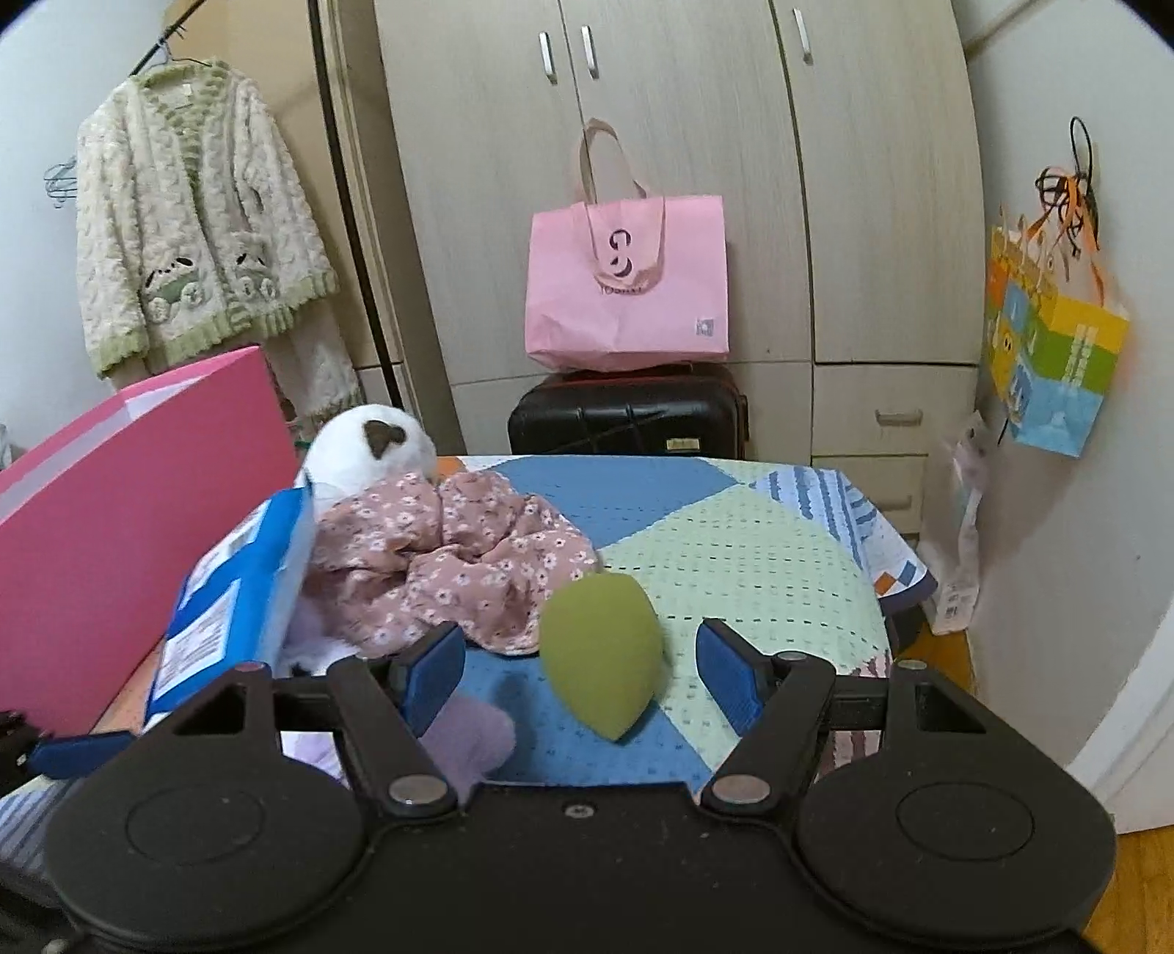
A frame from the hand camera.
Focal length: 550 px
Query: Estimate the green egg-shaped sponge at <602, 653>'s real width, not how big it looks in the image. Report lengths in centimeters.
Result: about 3.9cm
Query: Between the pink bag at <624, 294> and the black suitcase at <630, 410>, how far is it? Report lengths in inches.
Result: about 7.0in
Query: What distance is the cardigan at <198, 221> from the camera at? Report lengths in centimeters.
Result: about 75.3cm
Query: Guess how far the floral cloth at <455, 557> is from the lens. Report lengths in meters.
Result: about 0.195m
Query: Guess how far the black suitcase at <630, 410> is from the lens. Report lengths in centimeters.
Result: about 77.6cm
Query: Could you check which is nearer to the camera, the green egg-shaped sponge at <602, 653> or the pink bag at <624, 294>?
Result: the green egg-shaped sponge
